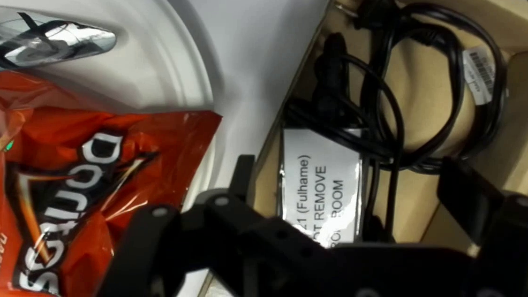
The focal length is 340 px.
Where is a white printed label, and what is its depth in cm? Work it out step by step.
Location: (321, 179)
Endpoints: (280, 187), (359, 188)
Span in pixels = √((359 − 280)² + (188 − 187)²) = 79 px
Real span ≈ 4.2 cm
Distance from the camera = focal length × real span / span in pixels = 340 × 4.2 / 79 = 18.1 cm
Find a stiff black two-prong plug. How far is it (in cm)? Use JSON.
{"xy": [377, 9], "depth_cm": 19.4}
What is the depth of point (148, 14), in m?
0.19
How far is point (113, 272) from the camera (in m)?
0.08
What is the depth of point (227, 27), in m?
0.21
